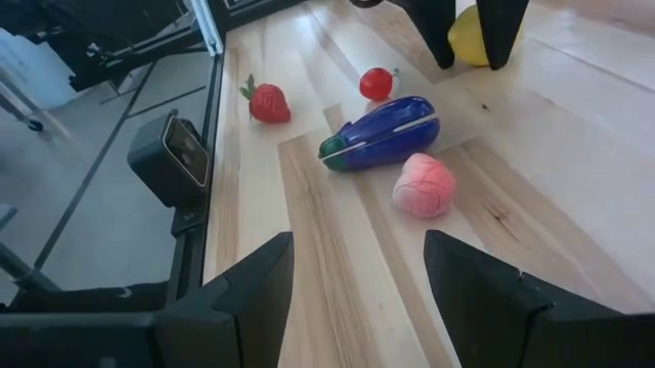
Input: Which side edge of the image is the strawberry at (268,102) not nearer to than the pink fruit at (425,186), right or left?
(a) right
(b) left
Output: a
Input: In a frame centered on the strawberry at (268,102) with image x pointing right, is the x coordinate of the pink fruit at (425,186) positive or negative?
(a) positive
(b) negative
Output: a
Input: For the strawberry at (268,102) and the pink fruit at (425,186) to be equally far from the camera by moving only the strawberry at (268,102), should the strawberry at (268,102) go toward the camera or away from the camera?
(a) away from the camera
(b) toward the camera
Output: b
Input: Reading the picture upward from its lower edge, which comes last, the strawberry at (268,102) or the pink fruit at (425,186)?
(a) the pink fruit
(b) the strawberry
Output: b
